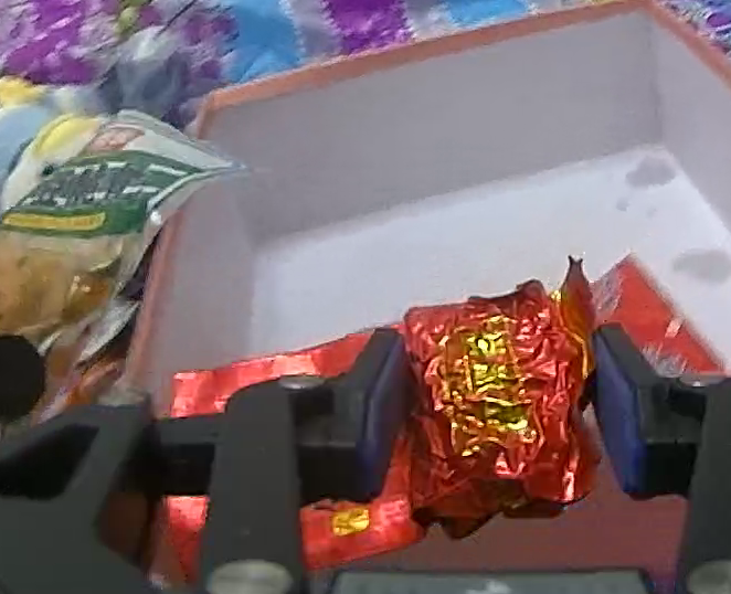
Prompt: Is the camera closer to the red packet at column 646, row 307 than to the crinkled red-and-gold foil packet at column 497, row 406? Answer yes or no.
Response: No

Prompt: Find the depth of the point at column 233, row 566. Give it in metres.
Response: Approximately 0.065 metres

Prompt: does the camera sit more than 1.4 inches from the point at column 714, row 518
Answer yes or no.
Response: Yes

